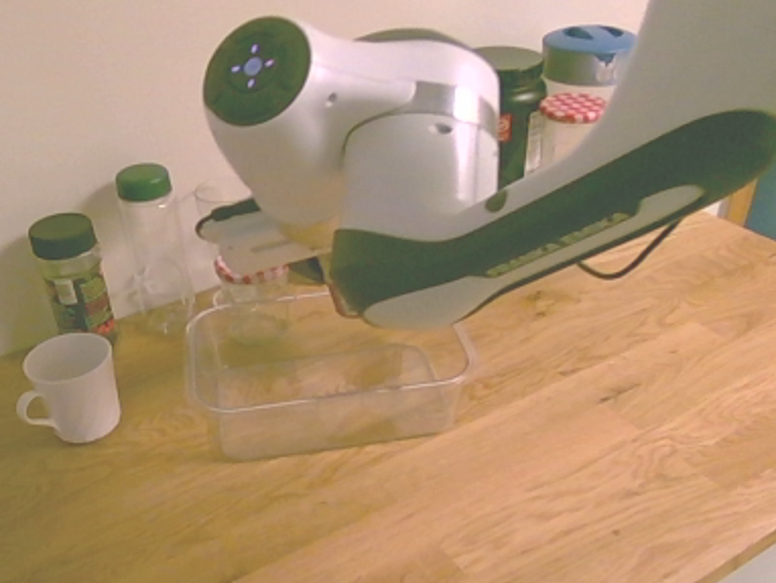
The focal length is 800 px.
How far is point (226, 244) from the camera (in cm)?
63.7
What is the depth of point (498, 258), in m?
0.41
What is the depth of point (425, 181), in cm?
45.2
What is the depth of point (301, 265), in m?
0.72
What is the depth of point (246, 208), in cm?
61.4
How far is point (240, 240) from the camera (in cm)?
63.3
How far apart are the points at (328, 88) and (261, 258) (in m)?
0.24
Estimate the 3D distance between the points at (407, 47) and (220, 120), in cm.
11.8
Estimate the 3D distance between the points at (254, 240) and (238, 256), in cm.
3.2
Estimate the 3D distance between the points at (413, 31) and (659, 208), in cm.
20.3
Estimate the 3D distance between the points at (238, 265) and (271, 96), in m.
0.24
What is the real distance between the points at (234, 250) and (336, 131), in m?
0.20
